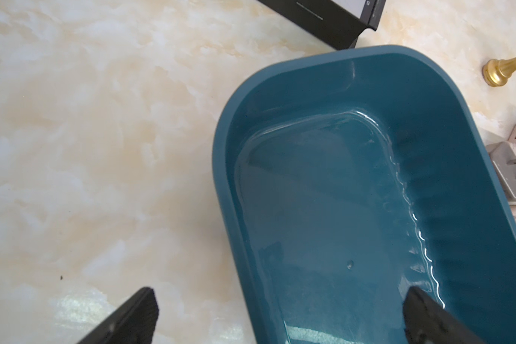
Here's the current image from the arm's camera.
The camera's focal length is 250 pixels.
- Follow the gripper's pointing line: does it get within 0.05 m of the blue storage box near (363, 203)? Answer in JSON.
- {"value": false}
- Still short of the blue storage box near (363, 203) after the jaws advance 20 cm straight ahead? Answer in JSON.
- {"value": false}
